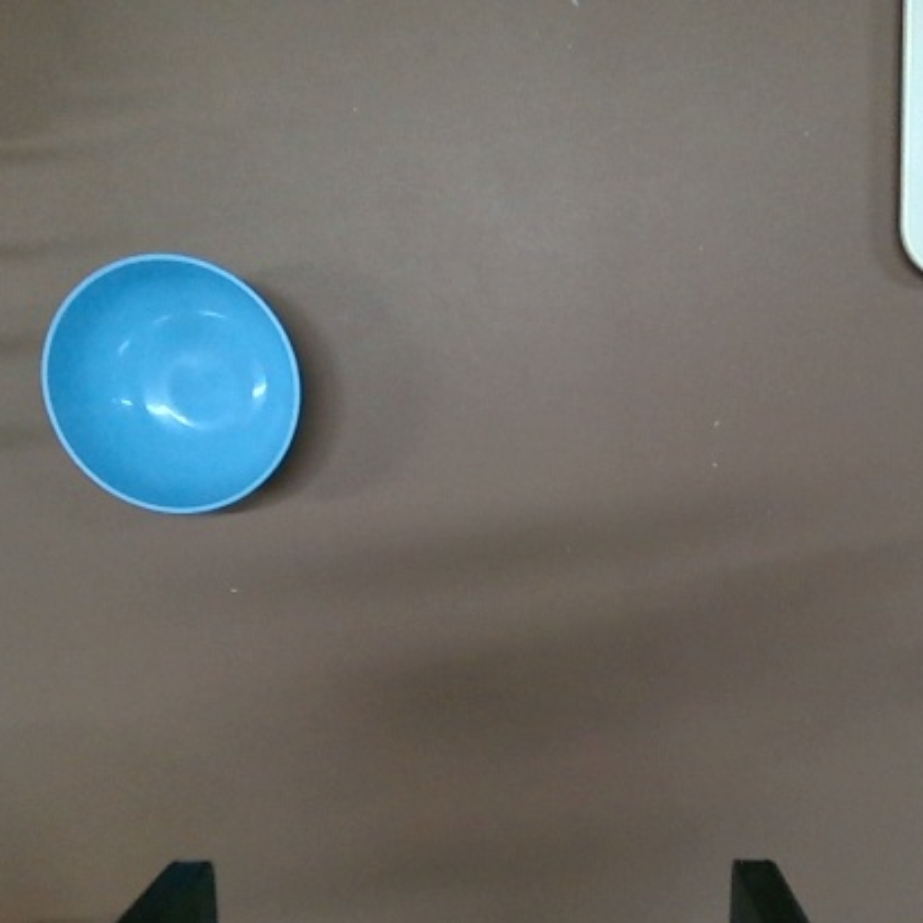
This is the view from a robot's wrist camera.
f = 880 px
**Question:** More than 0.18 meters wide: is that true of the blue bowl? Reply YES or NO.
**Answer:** NO.

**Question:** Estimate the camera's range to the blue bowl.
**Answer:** 0.497 meters.

